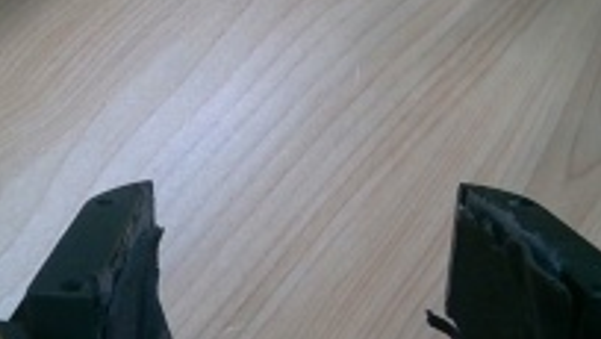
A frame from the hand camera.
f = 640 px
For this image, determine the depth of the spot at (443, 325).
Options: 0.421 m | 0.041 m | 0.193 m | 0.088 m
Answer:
0.193 m
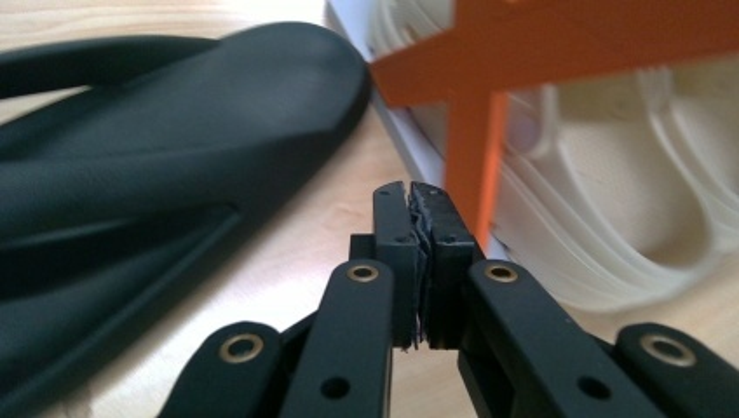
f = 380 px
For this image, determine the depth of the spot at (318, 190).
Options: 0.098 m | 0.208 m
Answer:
0.208 m
